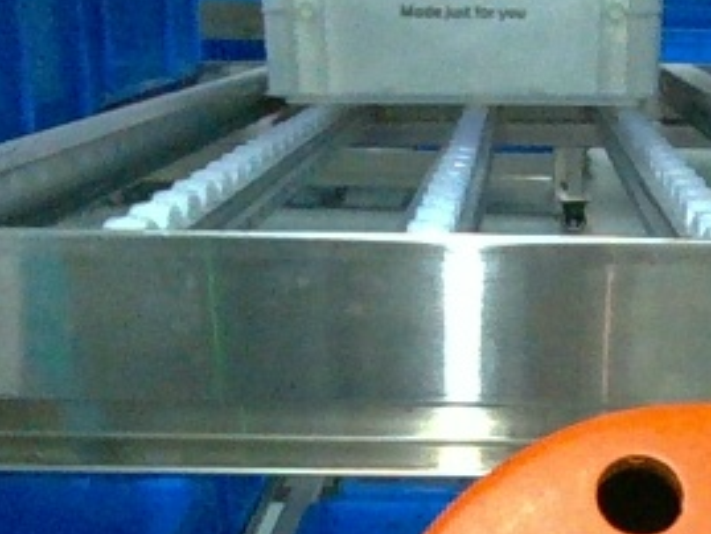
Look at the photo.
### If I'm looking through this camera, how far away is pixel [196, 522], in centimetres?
I'd estimate 103.7 cm.

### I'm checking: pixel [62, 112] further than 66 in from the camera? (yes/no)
No

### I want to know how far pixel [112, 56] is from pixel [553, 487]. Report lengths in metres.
Somewhere around 1.041 m.

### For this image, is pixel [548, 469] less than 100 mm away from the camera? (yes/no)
Yes

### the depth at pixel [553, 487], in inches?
About 2.6 in from the camera.

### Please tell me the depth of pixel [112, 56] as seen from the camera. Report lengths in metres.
I'd estimate 1.061 m.

